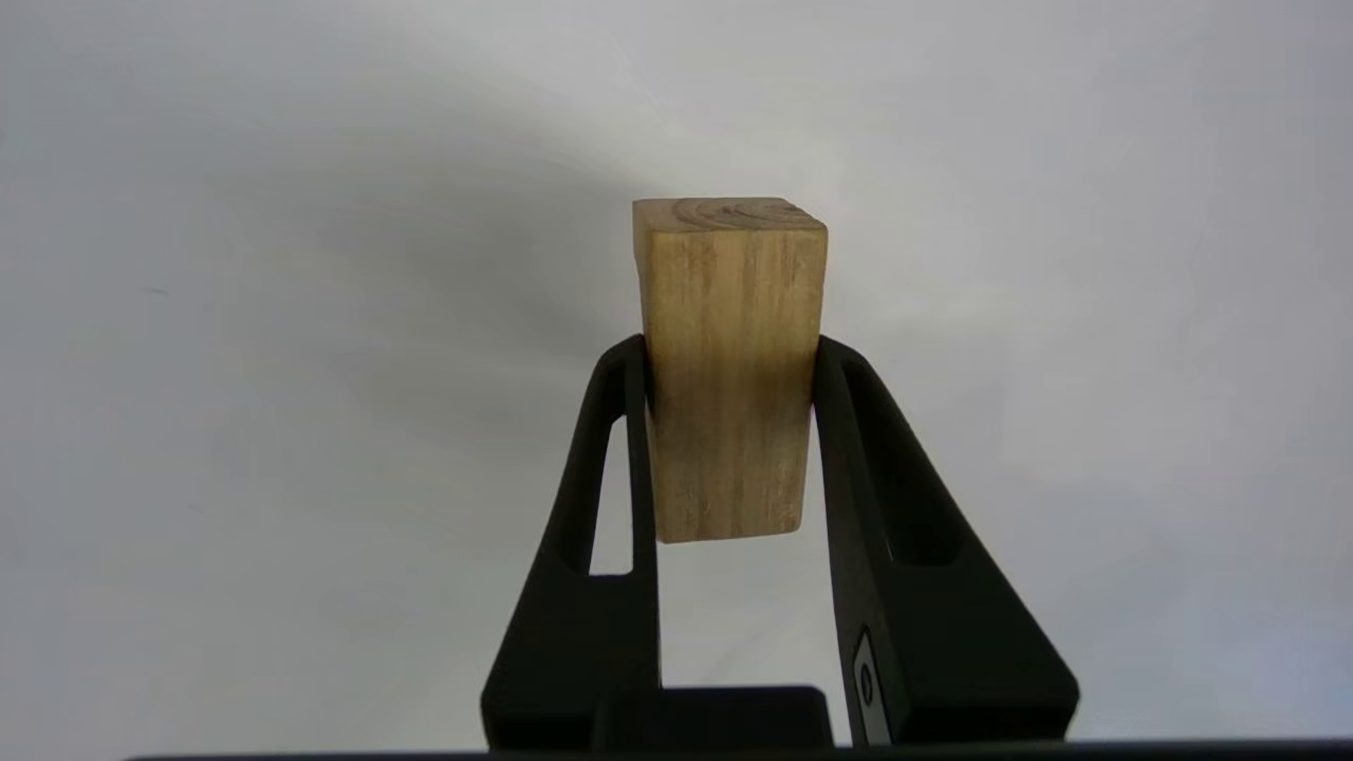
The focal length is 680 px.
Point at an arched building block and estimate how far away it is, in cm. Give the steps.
Pixel: (729, 274)
Opposite edges: (651, 372), (814, 363)
Size in pixels = sqrt((814 - 651)^2 + (372 - 363)^2) = 163 px
Real size: about 2.7 cm
Distance = focal length * real size / size in pixels = 680 * 2.7 / 163 = 11.3 cm
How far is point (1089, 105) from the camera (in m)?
0.20
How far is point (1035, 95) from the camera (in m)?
0.20
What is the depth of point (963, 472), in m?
0.25
